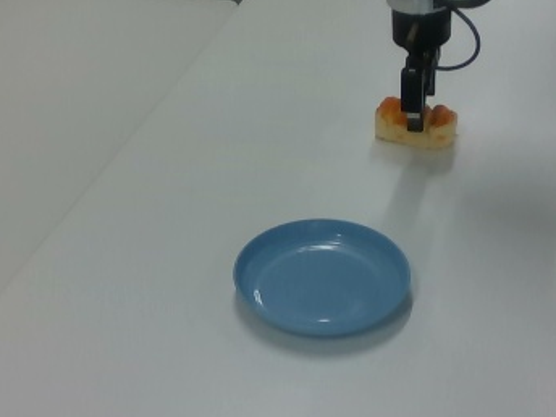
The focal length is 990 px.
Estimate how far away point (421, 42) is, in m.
1.244
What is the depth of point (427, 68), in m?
1.278
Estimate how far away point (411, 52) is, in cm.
125.7
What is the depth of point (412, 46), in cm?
125.1
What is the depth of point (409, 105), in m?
1.268
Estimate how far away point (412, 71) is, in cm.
124.1
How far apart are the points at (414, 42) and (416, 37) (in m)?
0.008
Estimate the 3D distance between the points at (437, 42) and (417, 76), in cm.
5.1
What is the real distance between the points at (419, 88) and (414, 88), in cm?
0.7
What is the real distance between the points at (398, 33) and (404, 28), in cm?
1.5
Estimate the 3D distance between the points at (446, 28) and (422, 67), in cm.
5.6
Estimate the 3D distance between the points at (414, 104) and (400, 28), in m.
0.099
